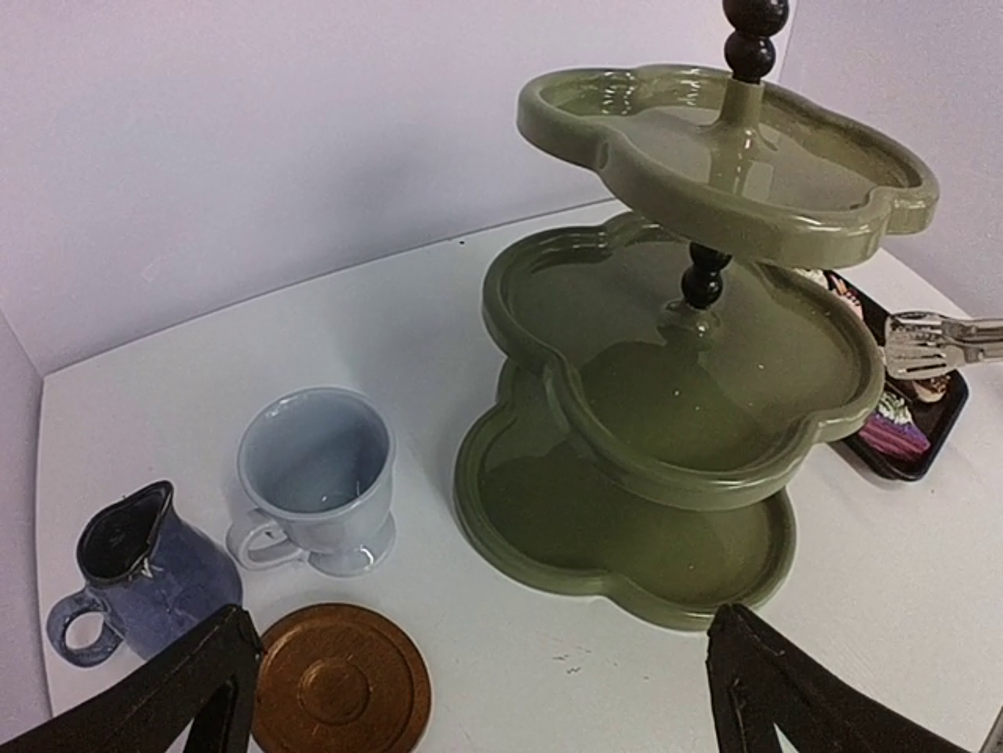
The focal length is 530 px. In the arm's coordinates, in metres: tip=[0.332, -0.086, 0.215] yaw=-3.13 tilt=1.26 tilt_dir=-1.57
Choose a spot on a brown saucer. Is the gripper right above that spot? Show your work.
Brown saucer: pixel (342, 683)
Where the gripper would land: (470, 751)
Error right in the picture ≈ -0.073 m
Error up in the picture ≈ 0.034 m
Picture right, in the arm's axes = (cos(yaw), sin(yaw)) = (cos(-3.13), sin(-3.13)) = (-1.000, -0.012)
Picture up, in the arm's axes = (-sin(yaw), cos(yaw)) = (0.012, -1.000)
Move = error right × picture right + error up × picture up = -0.073 × (-1.000, -0.012) + 0.034 × (0.012, -1.000) = (0.073, -0.033) m
New position = tip + move = (0.332, -0.086) + (0.073, -0.033) = (0.405, -0.119) m
Distance to move = √(0.073² + (-0.033)²) = 0.080 m
Lined up (within 0.02 m)? 0.080 ≥ 0.02, so no
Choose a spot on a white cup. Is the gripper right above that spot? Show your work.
White cup: pixel (315, 458)
Where the gripper would land: (470, 751)
Error right in the picture ≈ -0.100 m
Error up in the picture ≈ 0.160 m
Picture right, in the arm's axes = (cos(yaw), sin(yaw)) = (cos(-3.13), sin(-3.13)) = (-1.000, -0.012)
Picture up, in the arm's axes = (-sin(yaw), cos(yaw)) = (0.012, -1.000)
Move = error right × picture right + error up × picture up = -0.100 × (-1.000, -0.012) + 0.160 × (0.012, -1.000) = (0.102, -0.159) m
New position = tip + move = (0.332, -0.086) + (0.102, -0.159) = (0.434, -0.245) m
Distance to move = √(0.102² + (-0.159)²) = 0.189 m
Lined up (within 0.02 m)? 0.189 ≥ 0.02, so no
